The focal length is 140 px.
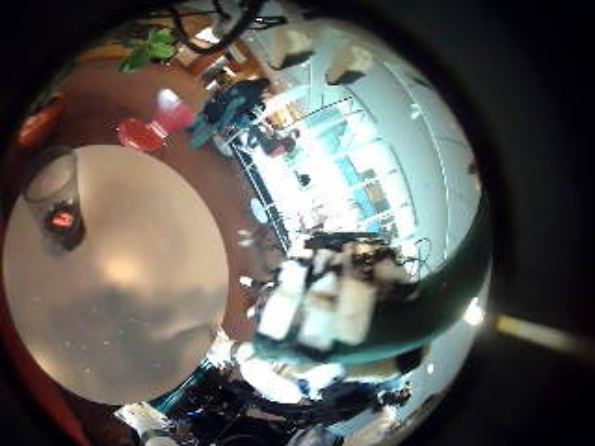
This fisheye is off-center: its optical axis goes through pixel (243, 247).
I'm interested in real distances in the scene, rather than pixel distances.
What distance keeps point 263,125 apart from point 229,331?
3.450 metres

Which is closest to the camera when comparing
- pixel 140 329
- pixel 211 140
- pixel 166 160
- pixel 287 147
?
pixel 140 329

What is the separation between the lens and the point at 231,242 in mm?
1953

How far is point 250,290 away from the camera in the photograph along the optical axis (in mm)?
1951

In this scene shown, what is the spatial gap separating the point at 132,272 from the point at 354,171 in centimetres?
449.8

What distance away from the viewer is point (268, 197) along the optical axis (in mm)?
3178

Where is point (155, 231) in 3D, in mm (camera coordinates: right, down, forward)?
(-300, -54, 428)

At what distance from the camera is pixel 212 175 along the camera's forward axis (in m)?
2.067

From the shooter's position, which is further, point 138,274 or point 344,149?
point 344,149

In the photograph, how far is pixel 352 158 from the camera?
259.2cm

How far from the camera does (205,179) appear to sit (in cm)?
188.7

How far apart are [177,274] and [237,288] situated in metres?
1.402

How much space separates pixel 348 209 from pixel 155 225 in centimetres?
407.6

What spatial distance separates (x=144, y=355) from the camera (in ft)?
0.895

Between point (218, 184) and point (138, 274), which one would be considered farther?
point (218, 184)

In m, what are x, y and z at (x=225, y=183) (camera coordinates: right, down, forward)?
(-0.295, -1.129, 2.299)

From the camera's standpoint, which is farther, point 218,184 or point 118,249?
point 218,184

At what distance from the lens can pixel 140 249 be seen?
37.3cm

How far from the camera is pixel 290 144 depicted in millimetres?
1975

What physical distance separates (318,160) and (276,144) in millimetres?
1910

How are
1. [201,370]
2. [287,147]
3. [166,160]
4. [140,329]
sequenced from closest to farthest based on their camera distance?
[140,329] → [201,370] → [166,160] → [287,147]

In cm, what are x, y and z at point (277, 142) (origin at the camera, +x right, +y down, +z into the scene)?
(60.7, -181.7, 200.0)

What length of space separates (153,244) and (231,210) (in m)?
1.860
